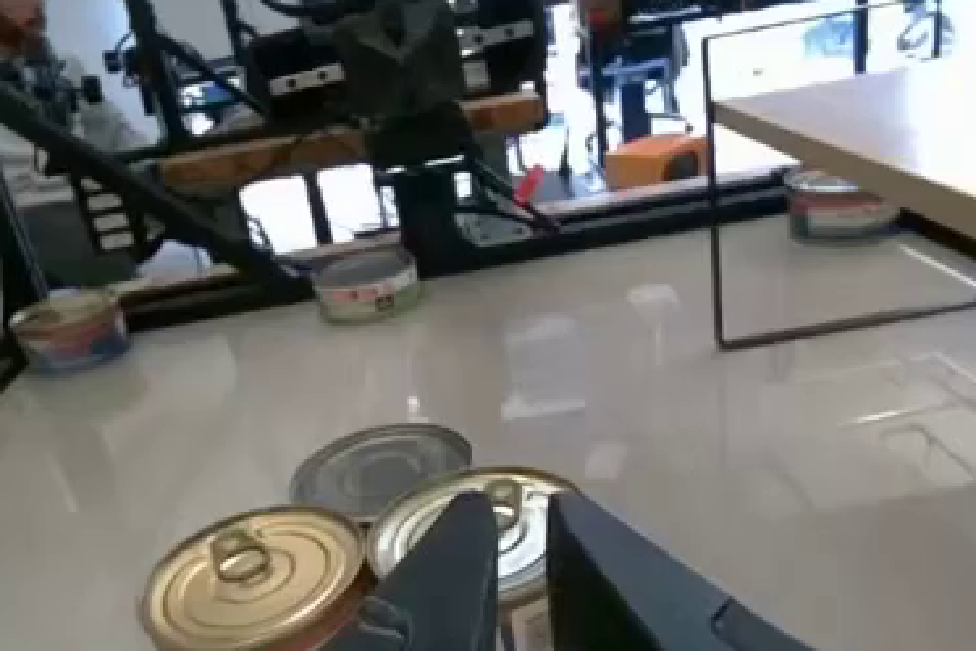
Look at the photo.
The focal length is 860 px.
[INFO] finger-to-tin seen at (386,460) gap: 35 cm
[INFO] the can seen at (258,589) left-right relation to gripper: left
[INFO] end effector to the can seen at (258,589) axial: 17 cm
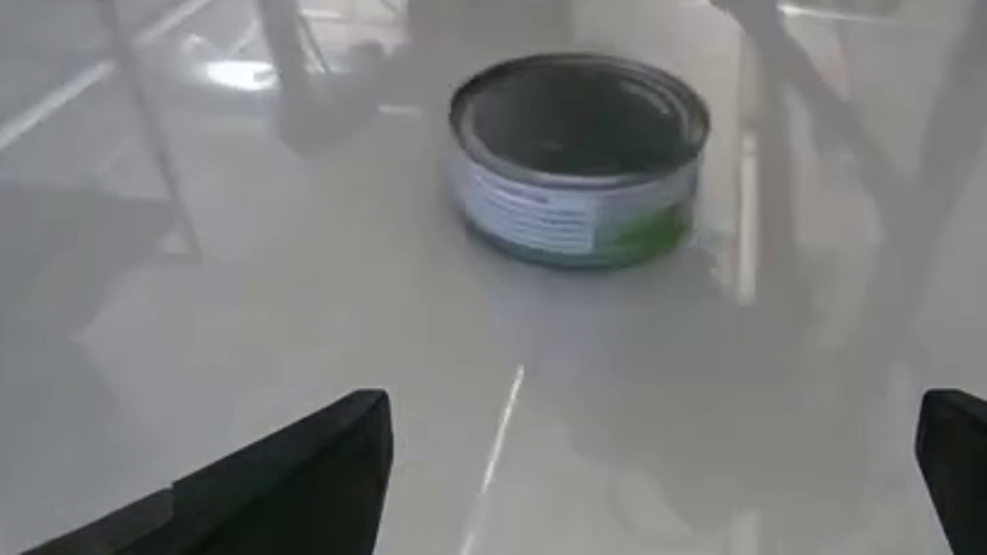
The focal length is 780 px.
[INFO] finger-to-green-labelled tuna can seen at (577,124) gap: 16 cm
